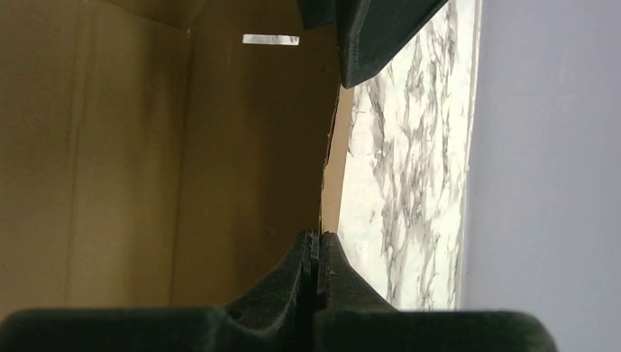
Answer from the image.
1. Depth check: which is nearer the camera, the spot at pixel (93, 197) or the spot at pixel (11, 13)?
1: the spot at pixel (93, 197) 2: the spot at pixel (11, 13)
2: the spot at pixel (11, 13)
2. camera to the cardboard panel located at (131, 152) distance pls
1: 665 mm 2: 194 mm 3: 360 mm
2: 194 mm
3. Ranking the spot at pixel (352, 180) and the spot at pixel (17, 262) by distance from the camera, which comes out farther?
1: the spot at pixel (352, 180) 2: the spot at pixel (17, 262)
1: the spot at pixel (352, 180)
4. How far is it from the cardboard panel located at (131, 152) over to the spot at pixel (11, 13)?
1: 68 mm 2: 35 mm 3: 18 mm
1: 68 mm
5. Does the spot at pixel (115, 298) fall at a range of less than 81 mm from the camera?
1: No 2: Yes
1: No
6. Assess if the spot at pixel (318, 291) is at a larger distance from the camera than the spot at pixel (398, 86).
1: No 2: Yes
1: No
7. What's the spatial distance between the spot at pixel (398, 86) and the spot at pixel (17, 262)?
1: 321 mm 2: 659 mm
1: 321 mm
